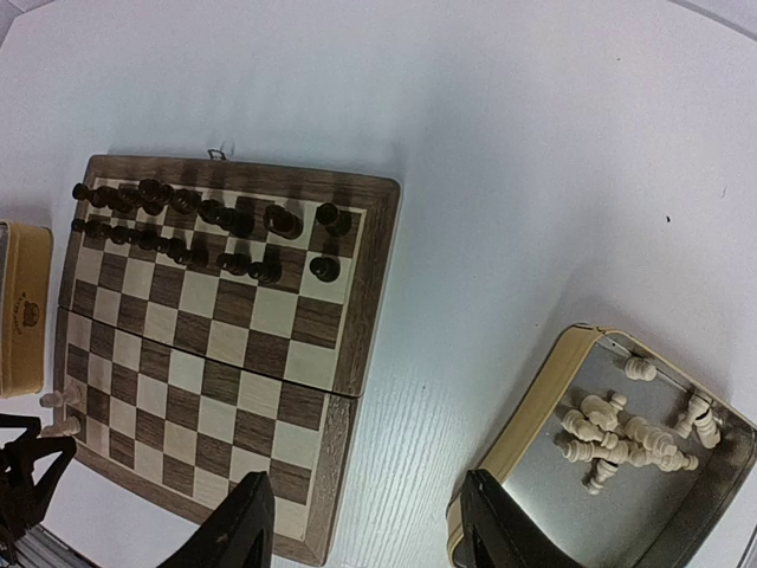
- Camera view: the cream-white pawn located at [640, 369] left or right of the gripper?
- right
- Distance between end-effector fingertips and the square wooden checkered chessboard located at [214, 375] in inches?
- 8.3 inches
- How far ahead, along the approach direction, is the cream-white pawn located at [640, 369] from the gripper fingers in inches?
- 4.6 inches
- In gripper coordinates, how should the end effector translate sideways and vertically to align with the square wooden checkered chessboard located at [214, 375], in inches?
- 4.3 inches left; 3.6 inches down
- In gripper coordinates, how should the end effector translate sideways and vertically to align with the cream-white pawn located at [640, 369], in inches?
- 7.2 inches right; 2.6 inches down
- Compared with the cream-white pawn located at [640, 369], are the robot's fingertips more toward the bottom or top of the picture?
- bottom
